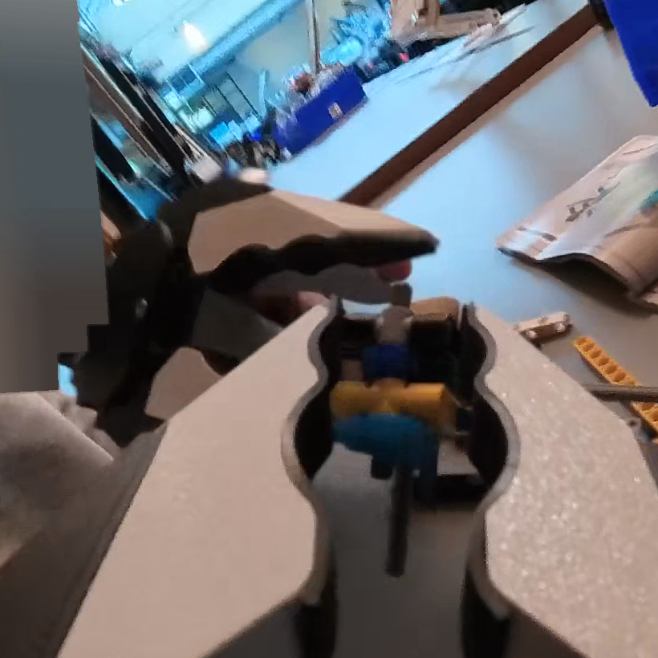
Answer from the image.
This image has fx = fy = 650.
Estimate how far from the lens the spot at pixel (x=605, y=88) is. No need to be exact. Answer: Approx. 59 centimetres.
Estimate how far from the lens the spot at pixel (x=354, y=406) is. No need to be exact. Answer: Approx. 13 centimetres.
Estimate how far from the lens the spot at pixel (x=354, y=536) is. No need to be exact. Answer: Approx. 29 centimetres.
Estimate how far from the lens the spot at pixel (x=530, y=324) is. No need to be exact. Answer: Approx. 32 centimetres.
